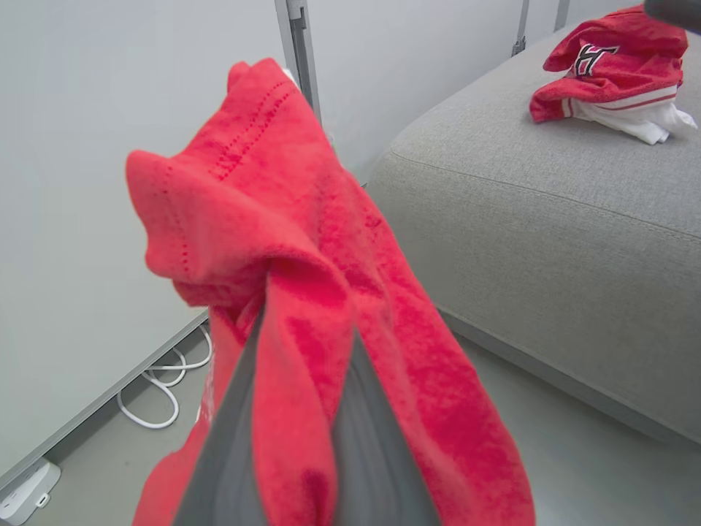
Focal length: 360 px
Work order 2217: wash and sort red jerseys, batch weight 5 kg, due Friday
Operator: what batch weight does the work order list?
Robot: The work order lists a batch weight of 5 kg.
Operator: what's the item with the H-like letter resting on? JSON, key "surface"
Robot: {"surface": "grey upholstered seat"}
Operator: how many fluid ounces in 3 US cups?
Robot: 24 fl oz
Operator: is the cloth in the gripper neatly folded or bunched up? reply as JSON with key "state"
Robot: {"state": "bunched up"}
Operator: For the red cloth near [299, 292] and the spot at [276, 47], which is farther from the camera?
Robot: The spot at [276, 47].
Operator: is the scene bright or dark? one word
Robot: bright
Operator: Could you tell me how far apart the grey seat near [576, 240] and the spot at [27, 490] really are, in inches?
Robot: Roughly 32.0 in.
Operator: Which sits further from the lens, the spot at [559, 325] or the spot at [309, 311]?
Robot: The spot at [559, 325].
